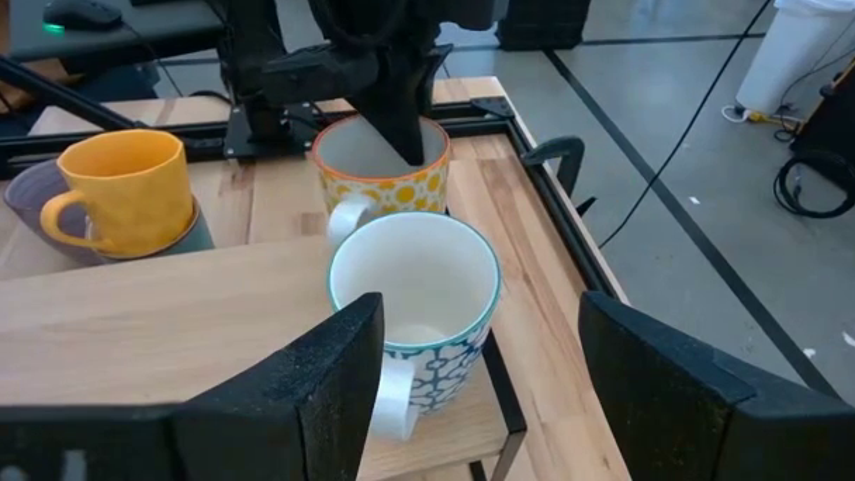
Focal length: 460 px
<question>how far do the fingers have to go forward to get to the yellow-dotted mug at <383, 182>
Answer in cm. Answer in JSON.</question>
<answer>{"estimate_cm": 15.9}</answer>
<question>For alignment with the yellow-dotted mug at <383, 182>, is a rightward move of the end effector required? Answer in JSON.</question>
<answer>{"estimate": false}</answer>
